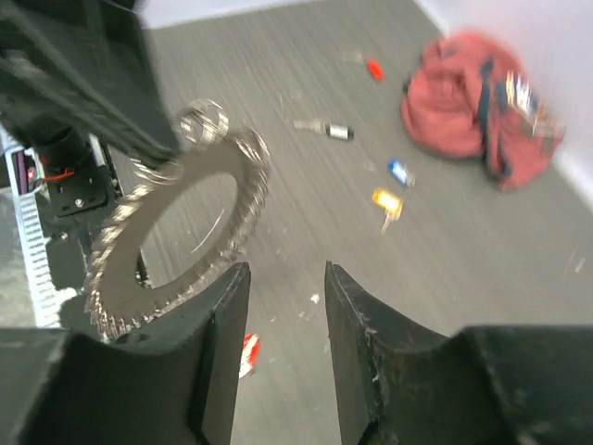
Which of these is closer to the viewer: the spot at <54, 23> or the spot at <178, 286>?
The closer one is the spot at <54, 23>.
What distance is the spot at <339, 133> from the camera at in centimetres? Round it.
61 cm, roughly.
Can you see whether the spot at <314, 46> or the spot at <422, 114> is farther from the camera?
The spot at <314, 46> is further.
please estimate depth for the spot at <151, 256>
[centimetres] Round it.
Looks like 49 cm.
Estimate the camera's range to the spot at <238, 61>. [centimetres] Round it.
67 cm from the camera.
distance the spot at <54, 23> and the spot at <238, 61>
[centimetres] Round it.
Looks like 56 cm.
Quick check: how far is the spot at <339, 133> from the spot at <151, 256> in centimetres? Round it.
approx 36 cm
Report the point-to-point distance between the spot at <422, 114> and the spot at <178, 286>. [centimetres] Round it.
53 cm
